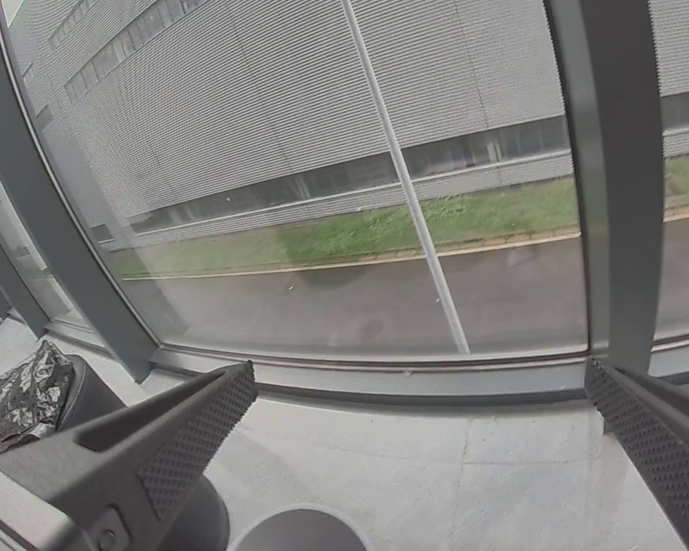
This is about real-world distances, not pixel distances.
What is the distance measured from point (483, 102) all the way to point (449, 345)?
1.742 feet

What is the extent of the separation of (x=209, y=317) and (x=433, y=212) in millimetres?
792

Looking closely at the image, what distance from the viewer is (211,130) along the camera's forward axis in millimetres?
664

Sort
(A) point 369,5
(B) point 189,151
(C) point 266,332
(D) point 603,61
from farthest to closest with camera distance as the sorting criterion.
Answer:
(C) point 266,332
(B) point 189,151
(A) point 369,5
(D) point 603,61

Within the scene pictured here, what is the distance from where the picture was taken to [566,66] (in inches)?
12.99

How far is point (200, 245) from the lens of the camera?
89.5cm

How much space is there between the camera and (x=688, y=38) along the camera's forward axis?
0.257m

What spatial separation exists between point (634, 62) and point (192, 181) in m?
0.822

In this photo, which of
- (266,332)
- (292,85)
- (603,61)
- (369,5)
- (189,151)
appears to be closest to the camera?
(603,61)

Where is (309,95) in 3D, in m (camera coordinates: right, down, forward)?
(-0.065, -0.287, 0.537)

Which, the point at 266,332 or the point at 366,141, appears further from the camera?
the point at 266,332

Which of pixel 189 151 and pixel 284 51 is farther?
pixel 189 151

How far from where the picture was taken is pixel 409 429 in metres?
0.773

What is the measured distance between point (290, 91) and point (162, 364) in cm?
112.8

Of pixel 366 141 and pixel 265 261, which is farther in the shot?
pixel 265 261

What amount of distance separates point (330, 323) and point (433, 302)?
0.275m

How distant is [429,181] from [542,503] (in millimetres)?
591

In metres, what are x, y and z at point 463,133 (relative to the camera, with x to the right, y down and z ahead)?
(0.174, -0.206, 0.480)

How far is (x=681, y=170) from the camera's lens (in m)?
0.372

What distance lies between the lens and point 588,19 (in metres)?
0.203

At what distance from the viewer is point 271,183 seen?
0.684m

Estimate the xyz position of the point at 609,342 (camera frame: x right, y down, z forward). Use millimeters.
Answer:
(353, 110, 414)

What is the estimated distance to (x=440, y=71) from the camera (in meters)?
0.434
